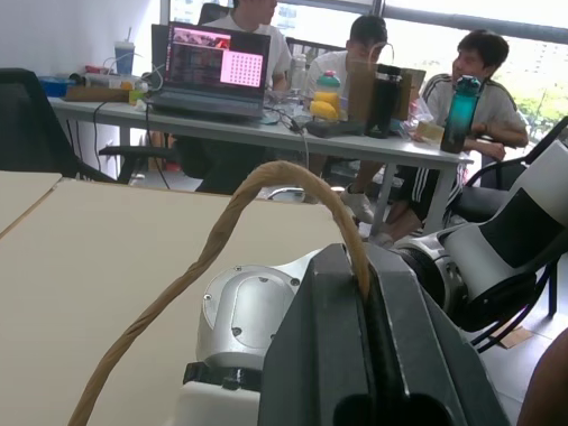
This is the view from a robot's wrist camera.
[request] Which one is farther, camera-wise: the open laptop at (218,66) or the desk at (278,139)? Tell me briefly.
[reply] The open laptop is deeper.
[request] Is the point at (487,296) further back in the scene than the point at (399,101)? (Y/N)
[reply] N
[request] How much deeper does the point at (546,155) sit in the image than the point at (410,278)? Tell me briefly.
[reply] By about 9.5 in.
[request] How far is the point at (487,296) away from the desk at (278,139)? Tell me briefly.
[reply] Straight line: 37.9 in.
